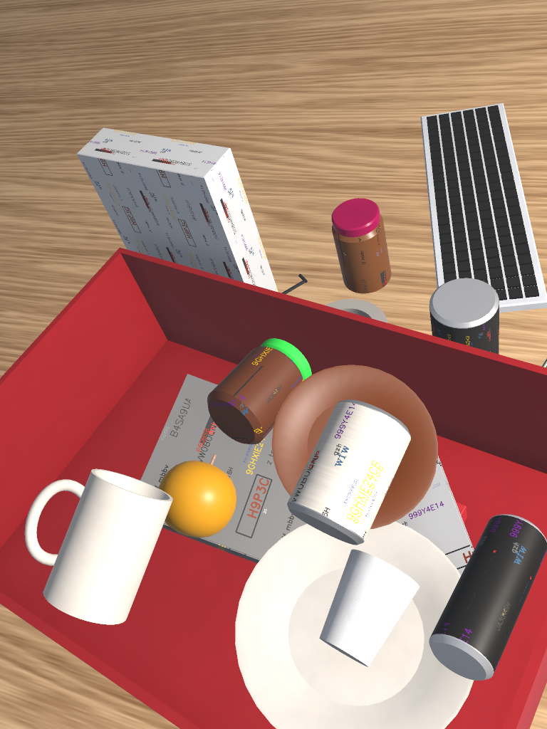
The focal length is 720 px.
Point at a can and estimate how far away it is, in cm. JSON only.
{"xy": [466, 314], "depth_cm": 77.0}
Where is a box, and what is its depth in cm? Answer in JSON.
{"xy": [178, 203], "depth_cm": 79.5}
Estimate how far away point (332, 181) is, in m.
1.15
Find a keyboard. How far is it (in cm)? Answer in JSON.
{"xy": [480, 206], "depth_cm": 100.4}
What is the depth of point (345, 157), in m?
1.18
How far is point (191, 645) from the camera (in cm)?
72.7
